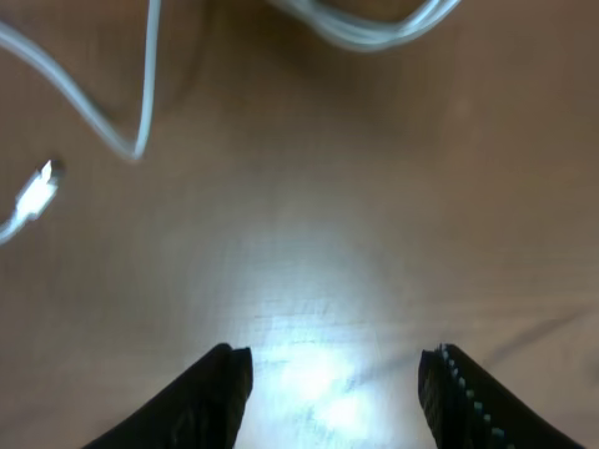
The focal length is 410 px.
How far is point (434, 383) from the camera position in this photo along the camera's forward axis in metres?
0.086

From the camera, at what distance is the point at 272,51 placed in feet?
0.628

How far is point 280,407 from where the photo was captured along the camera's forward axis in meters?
0.227

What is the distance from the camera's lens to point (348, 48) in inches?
7.61

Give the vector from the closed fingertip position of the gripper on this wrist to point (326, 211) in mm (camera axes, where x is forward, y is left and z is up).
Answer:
(113, -6, 41)

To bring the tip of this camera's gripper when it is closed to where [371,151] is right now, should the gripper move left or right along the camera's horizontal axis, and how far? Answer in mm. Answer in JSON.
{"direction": "right", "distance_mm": 28}

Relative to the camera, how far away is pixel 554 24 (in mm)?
197

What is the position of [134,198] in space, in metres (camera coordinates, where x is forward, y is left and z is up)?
(0.201, 0.078, 0.012)

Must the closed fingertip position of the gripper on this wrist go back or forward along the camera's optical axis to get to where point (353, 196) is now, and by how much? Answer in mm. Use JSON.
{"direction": "forward", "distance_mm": 112}

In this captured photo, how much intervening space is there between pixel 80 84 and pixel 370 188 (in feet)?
0.466

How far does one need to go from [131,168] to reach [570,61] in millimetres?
230

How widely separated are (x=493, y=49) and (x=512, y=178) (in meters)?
0.068

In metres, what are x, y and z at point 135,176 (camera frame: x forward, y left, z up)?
(0.199, 0.077, 0.023)

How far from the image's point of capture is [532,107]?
20.4 cm

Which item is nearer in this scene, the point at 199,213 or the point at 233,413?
the point at 233,413

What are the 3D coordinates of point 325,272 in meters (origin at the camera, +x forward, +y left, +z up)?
(0.214, -0.014, -0.025)

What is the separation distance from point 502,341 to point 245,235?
16.2 cm

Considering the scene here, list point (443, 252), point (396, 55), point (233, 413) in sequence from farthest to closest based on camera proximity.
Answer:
point (443, 252), point (396, 55), point (233, 413)

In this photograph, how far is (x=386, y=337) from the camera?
0.223 m

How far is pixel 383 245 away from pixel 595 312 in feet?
0.471

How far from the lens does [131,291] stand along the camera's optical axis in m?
0.209

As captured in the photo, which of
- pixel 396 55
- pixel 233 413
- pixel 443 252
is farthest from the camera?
pixel 443 252

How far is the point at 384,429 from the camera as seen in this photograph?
235 mm

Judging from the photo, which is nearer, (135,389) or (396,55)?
(396,55)

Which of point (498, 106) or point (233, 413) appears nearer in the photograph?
point (233, 413)

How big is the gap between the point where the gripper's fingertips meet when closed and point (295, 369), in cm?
13.7

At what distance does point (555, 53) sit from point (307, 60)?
0.131m
